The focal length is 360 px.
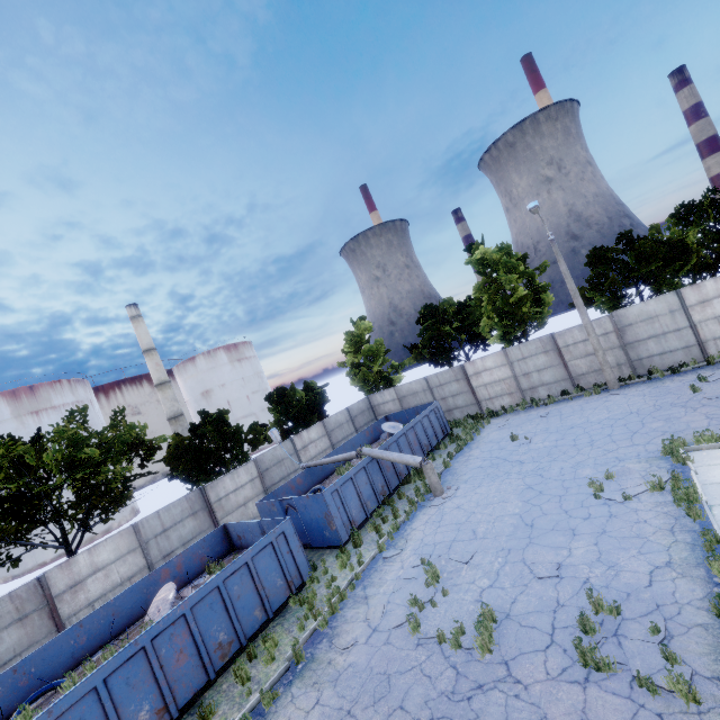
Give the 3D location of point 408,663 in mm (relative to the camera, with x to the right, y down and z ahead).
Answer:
(1032, 6395, 7594)

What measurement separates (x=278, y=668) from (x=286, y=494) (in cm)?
872

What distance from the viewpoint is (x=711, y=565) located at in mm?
6785

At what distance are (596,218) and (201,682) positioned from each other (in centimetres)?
9710

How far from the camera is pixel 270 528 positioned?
13109 millimetres

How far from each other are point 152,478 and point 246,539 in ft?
245

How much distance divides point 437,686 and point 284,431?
21873mm

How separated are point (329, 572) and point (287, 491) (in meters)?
5.72

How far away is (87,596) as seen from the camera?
13117 millimetres

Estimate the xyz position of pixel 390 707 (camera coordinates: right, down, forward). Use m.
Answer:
(0.59, 6.56, 6.81)

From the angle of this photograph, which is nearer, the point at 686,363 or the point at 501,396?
the point at 686,363

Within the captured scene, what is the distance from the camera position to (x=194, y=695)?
8953mm

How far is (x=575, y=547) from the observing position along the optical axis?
29.3ft

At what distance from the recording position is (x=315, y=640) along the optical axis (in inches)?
370

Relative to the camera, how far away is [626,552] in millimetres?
8133

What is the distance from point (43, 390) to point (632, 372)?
5090 cm

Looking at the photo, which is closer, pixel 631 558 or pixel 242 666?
pixel 631 558

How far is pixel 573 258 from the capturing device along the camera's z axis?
7931 centimetres

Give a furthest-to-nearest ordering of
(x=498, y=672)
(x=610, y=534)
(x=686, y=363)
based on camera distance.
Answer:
(x=686, y=363) → (x=610, y=534) → (x=498, y=672)

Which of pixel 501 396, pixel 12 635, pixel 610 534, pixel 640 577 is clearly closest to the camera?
pixel 640 577

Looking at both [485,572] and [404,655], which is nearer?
[404,655]

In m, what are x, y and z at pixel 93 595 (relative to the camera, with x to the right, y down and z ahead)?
(-9.80, 8.68, 13.26)

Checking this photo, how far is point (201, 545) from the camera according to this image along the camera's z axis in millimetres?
14008
